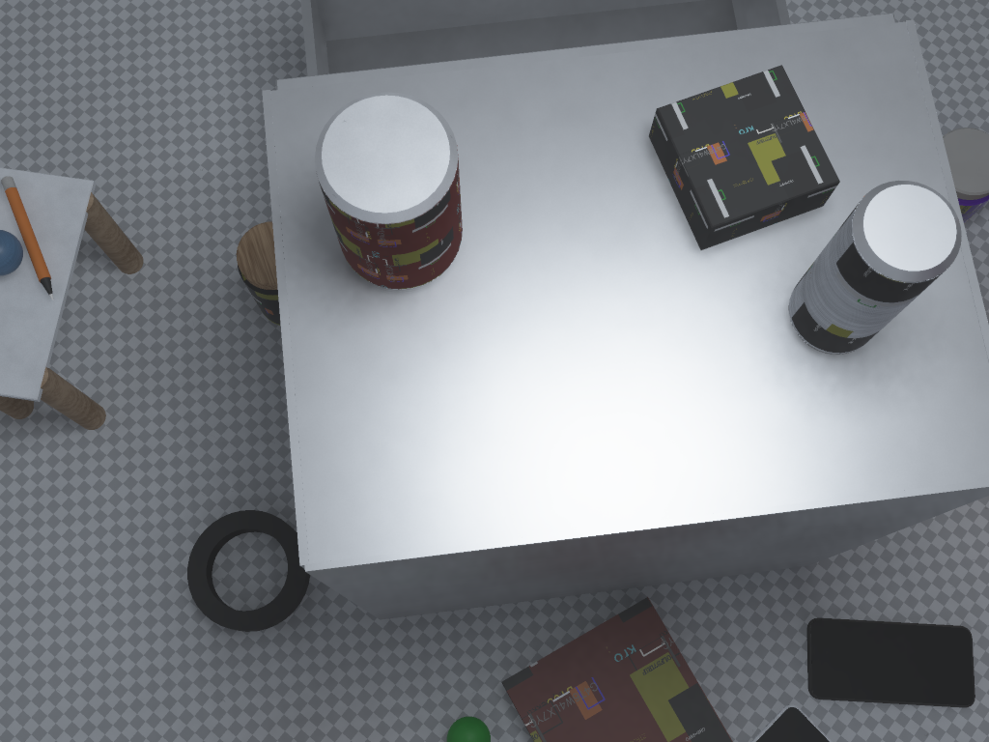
(1) how far between the can @ (392, 188) and the surface at (212, 602)
[m]
Solution: 0.612 metres.
(2) Report the point-to-point distance between the phone @ (890, 663) and the surface at (28, 140). [m]
Solution: 1.011 metres.
(3) From where the camera sits, does the surface at (881, 206) lie nearer than the surface at (275, 661)?
Solution: Yes.
(4) Note to self: check how much farther the phone @ (890, 663) is from the camera than the can @ (392, 188). [m]
Solution: 0.491 metres.
